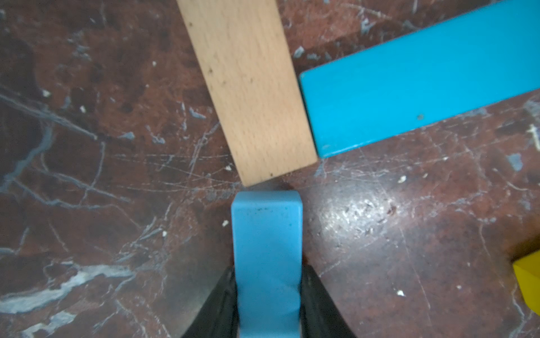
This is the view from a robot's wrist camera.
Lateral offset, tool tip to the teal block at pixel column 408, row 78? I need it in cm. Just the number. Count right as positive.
+4.8
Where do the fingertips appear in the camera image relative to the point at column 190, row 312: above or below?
above
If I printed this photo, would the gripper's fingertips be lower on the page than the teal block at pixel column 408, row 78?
yes
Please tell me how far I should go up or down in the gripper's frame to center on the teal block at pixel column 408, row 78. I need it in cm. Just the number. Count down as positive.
-8.4
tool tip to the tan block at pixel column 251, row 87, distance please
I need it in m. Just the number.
0.082
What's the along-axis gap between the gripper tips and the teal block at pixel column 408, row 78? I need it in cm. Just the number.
0.8
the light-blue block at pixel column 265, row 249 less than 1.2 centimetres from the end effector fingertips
no
